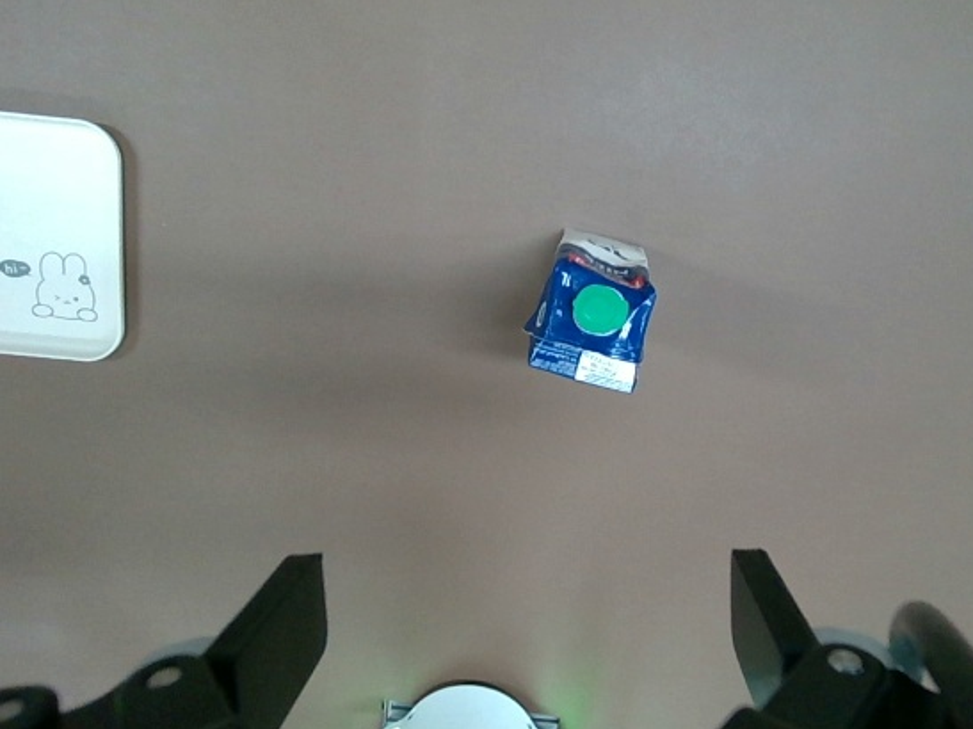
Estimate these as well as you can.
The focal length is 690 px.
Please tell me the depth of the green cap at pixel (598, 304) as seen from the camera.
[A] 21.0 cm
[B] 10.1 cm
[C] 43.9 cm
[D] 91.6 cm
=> [C] 43.9 cm
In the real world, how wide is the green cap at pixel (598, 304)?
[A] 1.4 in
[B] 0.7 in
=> [A] 1.4 in
